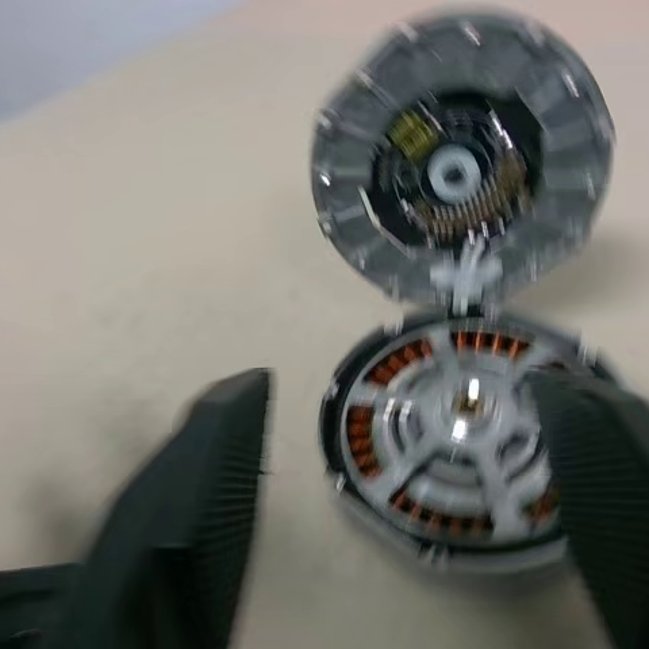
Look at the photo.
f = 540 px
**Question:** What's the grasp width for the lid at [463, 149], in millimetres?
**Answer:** ~91 millimetres.

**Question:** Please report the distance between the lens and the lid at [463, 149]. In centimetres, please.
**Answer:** ~17.1 centimetres.

